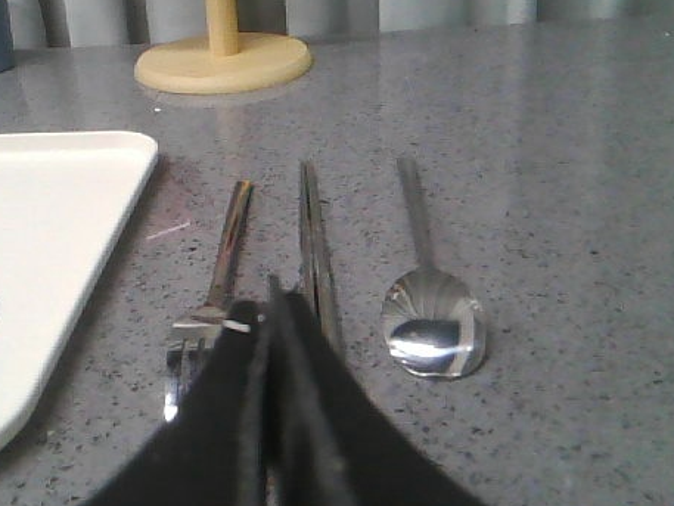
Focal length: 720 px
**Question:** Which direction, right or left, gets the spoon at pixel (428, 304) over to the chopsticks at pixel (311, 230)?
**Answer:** Left

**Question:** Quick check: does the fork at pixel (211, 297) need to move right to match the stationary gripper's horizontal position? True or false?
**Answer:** True

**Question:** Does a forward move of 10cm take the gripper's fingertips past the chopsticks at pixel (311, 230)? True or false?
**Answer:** False

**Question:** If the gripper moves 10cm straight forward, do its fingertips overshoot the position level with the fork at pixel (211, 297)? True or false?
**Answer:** False

